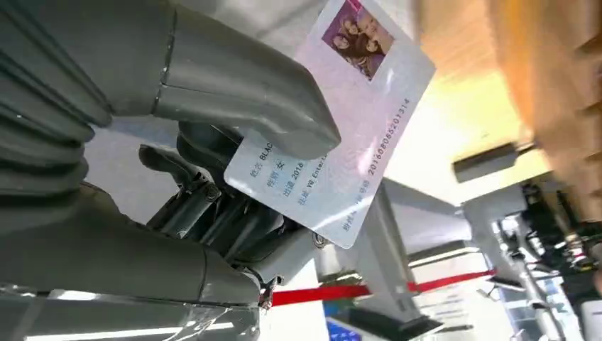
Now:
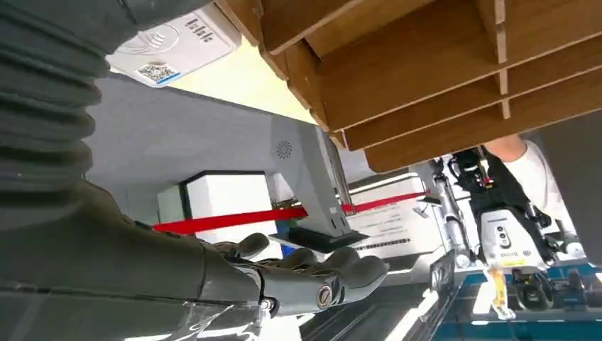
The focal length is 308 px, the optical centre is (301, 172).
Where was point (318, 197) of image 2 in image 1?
[382, 273]
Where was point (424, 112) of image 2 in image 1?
out of view
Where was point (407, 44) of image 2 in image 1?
out of view
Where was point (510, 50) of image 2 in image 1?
out of view
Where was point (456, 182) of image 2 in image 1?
[539, 262]
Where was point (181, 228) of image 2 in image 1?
hidden
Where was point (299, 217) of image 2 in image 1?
[361, 296]
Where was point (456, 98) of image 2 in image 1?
out of view
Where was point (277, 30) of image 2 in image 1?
out of view
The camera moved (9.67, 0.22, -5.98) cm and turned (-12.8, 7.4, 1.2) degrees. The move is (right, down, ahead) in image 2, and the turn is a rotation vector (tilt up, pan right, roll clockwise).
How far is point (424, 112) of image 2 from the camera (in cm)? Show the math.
Same point in image 1: out of view, so can't triangulate
Depth: about 19.4 cm
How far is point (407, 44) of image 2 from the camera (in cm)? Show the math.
Same point in image 1: out of view, so can't triangulate
Depth: about 18.1 cm
